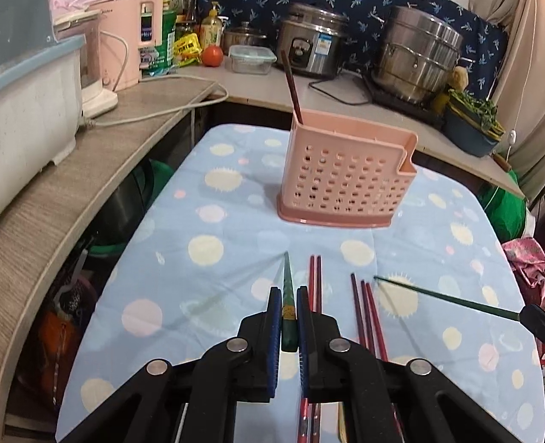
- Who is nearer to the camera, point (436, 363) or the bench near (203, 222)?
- Point (436, 363).
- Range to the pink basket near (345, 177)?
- Approx. 31.9 cm.
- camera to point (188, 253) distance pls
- Approx. 31.0 cm.
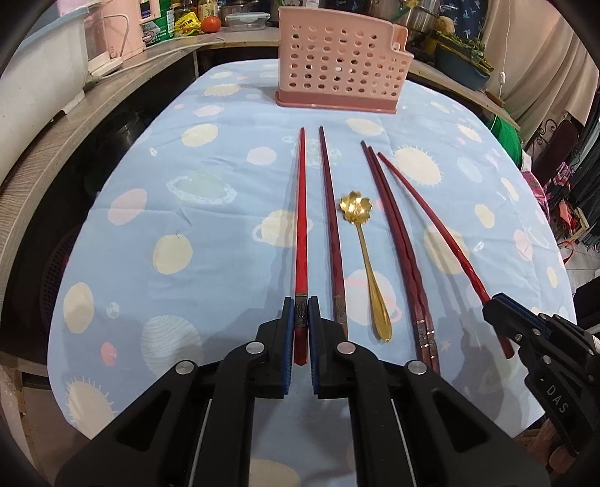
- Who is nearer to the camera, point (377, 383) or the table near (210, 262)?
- Point (377, 383).
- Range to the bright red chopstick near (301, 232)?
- Approx. 16.6 cm.
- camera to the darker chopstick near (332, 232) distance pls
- Approx. 17.4 cm.
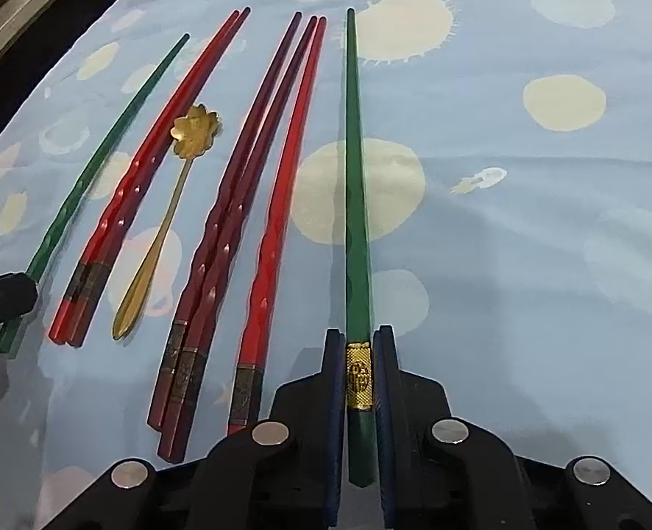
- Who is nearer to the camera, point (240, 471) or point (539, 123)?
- Point (240, 471).
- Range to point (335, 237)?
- Approx. 16.1 cm.
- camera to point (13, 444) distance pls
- Approx. 16.0 cm.
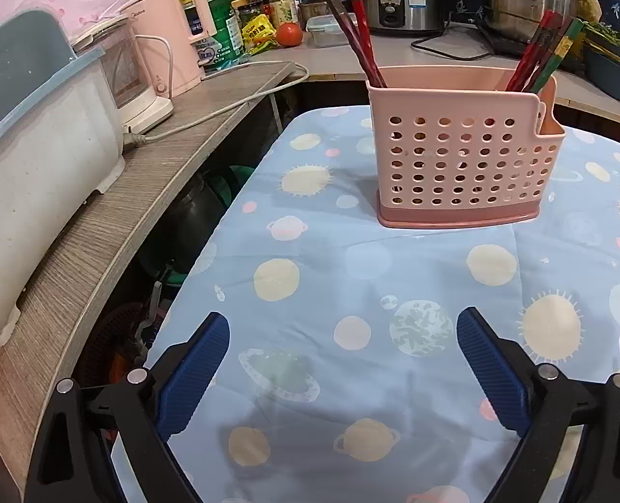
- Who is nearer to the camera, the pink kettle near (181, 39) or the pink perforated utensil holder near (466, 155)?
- The pink perforated utensil holder.
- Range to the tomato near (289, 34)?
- Approx. 64.8 cm.
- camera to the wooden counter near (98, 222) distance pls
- Approx. 29.1 cm.
